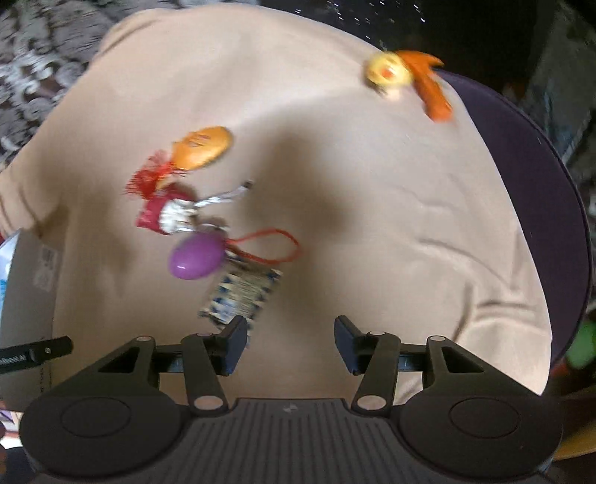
The estimated distance from the yellow-and-orange toy at 402,75 to pixel 194,129 is 318 mm.
The camera is separated from the patterned sachet at 242,290 by 271 mm.
The estimated depth of pixel 414,182 from the camera is 272 mm.
The z-distance from the camera to the red packet at 155,212 is 302 mm.
For the purple egg at 197,257 versus the red tassel at 149,177, closer to the camera is the purple egg.
Looking through the camera, pixel 328,120 is about 329 mm away.
Seen from the camera, of the yellow-and-orange toy at 402,75 and pixel 285,382 the further one is the yellow-and-orange toy at 402,75.
From the lens, the orange bread toy at 203,146 is about 334 mm away.
